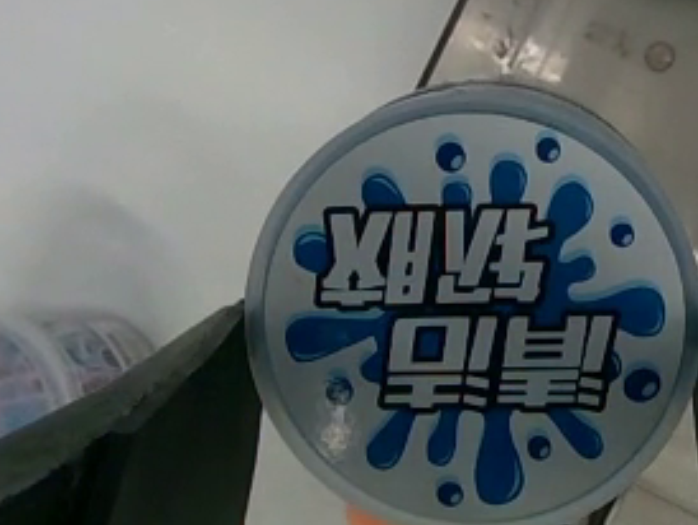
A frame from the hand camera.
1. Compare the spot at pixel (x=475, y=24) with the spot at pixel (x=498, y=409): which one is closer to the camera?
the spot at pixel (x=498, y=409)
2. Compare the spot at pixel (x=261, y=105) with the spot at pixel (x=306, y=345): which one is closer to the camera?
the spot at pixel (x=306, y=345)
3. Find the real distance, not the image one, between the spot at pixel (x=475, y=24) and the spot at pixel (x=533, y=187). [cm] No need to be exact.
16 cm
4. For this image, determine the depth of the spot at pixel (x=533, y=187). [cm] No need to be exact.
13 cm
